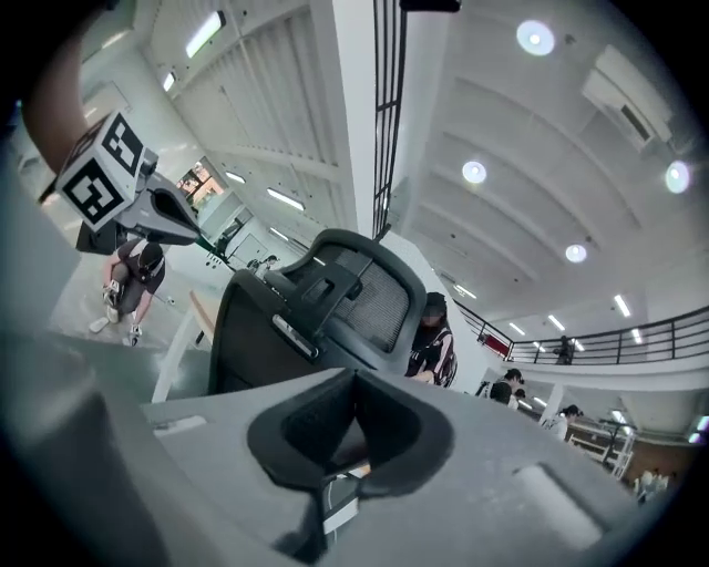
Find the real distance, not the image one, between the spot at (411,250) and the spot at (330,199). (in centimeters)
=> Estimated: 247.1 centimeters.
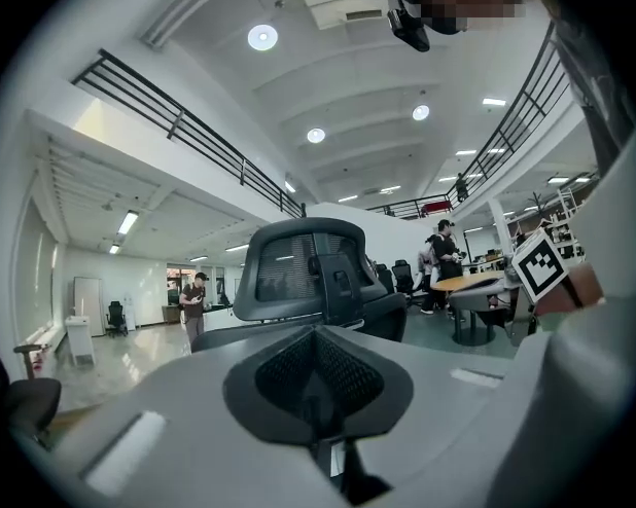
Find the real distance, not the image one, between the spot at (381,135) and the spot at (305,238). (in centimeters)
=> Estimated: 696.2 centimeters.
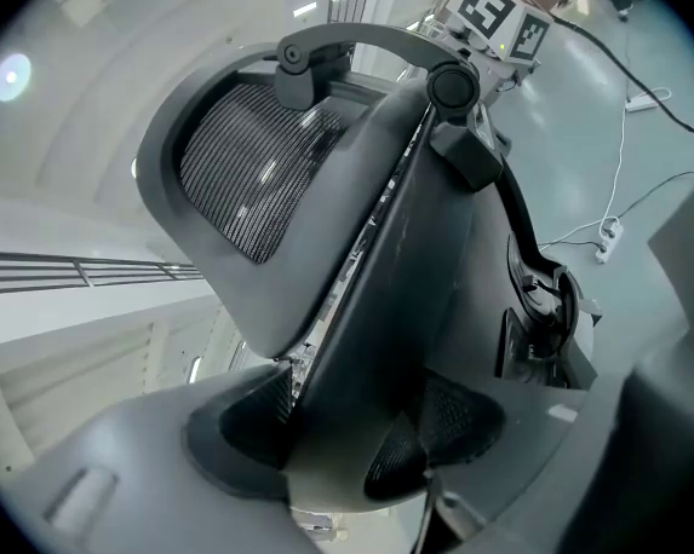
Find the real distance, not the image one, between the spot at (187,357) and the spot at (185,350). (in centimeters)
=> Estimated: 23.0 centimeters.
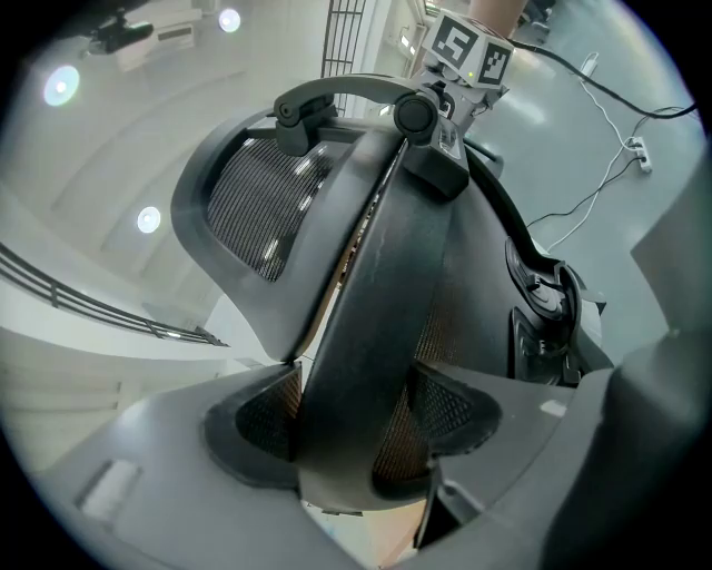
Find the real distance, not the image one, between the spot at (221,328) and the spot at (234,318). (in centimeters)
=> Estimated: 36.5 centimeters.
